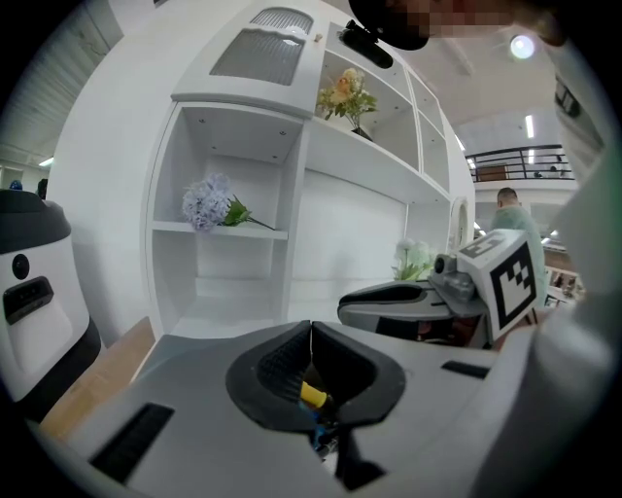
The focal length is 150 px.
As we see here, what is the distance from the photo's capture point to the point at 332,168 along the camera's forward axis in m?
0.48

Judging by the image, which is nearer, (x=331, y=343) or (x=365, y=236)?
(x=331, y=343)

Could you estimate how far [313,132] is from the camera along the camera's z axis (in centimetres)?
28.9

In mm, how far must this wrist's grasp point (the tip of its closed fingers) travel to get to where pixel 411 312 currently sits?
75

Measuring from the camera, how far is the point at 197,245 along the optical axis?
412mm

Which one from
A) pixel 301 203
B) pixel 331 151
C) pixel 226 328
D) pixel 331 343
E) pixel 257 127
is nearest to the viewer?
pixel 331 343

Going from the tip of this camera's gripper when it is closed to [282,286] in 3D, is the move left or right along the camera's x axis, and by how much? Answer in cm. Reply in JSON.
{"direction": "left", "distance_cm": 6.5}

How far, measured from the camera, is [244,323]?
347 millimetres

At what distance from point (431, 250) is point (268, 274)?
0.53 metres

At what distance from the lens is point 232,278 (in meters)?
0.47

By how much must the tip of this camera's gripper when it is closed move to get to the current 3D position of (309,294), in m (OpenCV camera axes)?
(-0.009, 0.120, 0.446)

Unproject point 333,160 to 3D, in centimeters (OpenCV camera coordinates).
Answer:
(7.4, -27.7, 40.9)

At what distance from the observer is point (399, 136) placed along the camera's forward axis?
0.44 m

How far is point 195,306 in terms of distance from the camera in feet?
1.16

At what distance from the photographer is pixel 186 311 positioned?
1.044 feet

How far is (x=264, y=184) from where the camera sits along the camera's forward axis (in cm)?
45.6

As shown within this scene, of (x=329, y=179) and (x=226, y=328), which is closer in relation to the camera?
(x=226, y=328)

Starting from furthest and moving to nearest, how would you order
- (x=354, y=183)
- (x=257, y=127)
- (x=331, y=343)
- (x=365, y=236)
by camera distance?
(x=365, y=236), (x=354, y=183), (x=257, y=127), (x=331, y=343)

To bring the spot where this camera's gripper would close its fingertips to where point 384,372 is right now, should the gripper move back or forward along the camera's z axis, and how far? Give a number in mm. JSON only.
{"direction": "back", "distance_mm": 68}

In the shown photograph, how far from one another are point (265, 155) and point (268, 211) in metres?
0.18

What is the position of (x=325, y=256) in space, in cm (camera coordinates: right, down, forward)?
(6.1, 2.7, 58.2)

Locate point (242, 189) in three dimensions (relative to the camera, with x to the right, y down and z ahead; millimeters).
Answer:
(-219, -197, 433)

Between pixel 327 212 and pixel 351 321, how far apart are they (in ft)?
1.58

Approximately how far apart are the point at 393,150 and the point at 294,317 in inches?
28.39

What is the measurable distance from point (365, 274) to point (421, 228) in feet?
1.25

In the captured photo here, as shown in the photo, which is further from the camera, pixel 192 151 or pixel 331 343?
pixel 192 151

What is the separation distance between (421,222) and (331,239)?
49.8 cm
